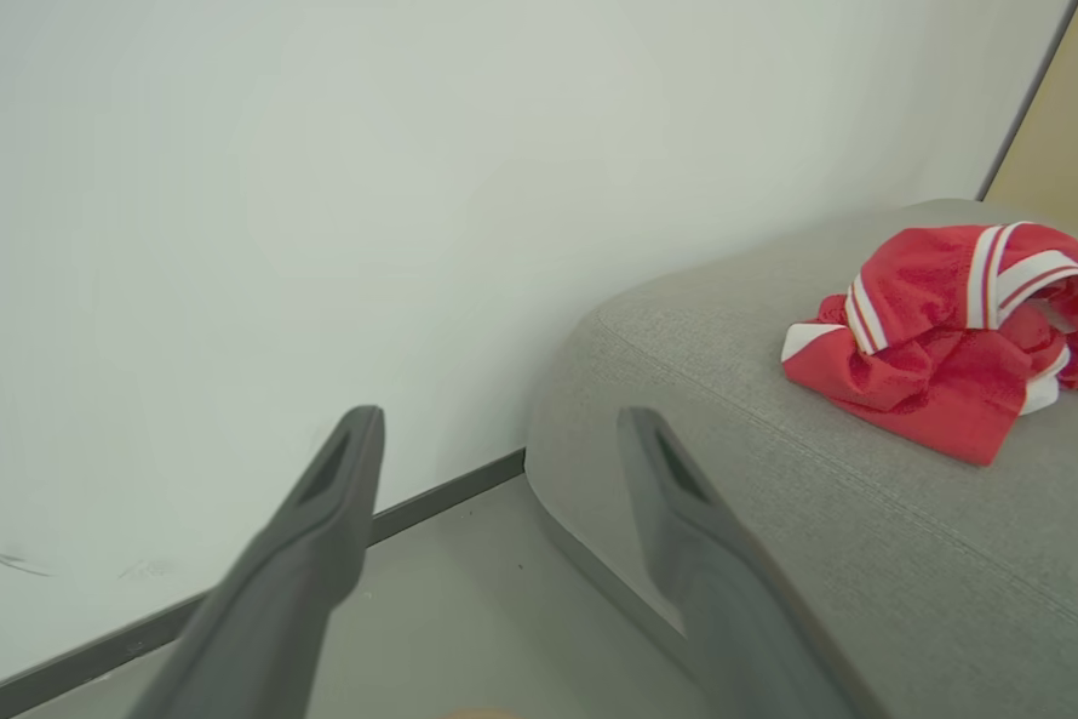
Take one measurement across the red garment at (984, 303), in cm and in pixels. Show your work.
Real size ~ 15.5 cm
Endpoints: (906, 437), (1031, 223)
Size in the image = sqrt((1031 - 906)**2 + (437 - 223)**2) = 248 px
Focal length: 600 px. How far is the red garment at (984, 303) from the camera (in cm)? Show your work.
Depth = focal length * real size / size in the image = 600 * 15.5 / 248 = 37.5 cm
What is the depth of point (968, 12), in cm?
98.4
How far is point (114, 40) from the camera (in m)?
0.328
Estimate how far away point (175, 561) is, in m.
0.538
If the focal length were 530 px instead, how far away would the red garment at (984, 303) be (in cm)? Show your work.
Depth = focal length * real size / size in the image = 530 * 15.5 / 248 = 33.1 cm
